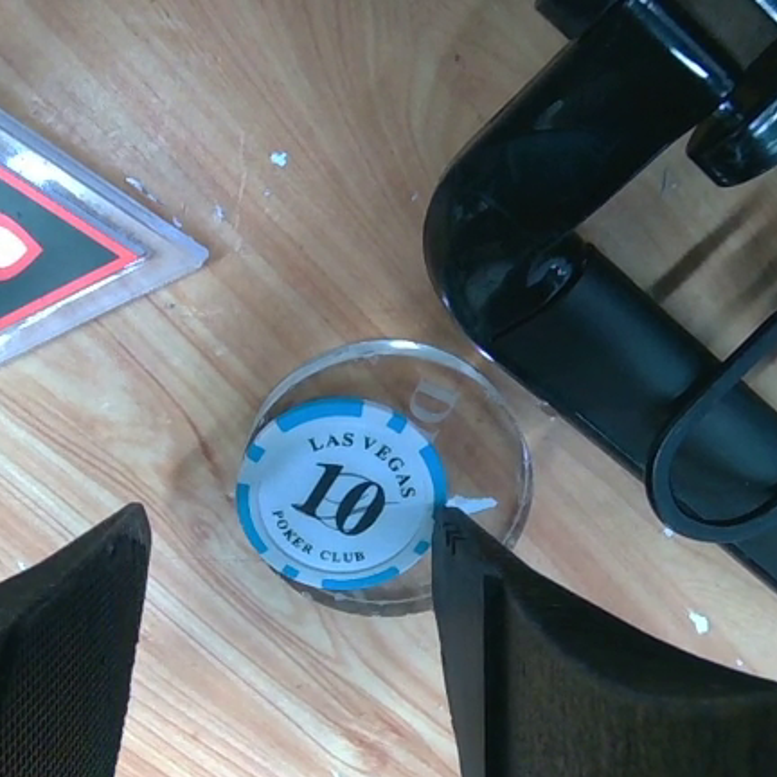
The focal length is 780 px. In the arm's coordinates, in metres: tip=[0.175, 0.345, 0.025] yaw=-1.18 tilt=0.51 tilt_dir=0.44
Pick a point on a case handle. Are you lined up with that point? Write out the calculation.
Case handle: at (648, 378)
Going straight down, the gripper lands at: (293, 528)
Error right in the image ≈ 0.059 m
Error up in the image ≈ 0.034 m
Image right, in the arm's axes = (cos(yaw), sin(yaw)) = (cos(-1.18), sin(-1.18)) = (0.381, -0.925)
Image up, in the arm's axes = (-sin(yaw), cos(yaw)) = (0.925, 0.381)
Move = error right × image right + error up × image up = 0.059 × (0.381, -0.925) + 0.034 × (0.925, 0.381) = (0.054, -0.042) m
New position = tip + move = (0.175, 0.345) + (0.054, -0.042) = (0.229, 0.303) m
Distance to move = √(0.054² + (-0.042)²) = 0.068 m
Lined up (within 0.02 m)? 0.068 ≥ 0.02, so no
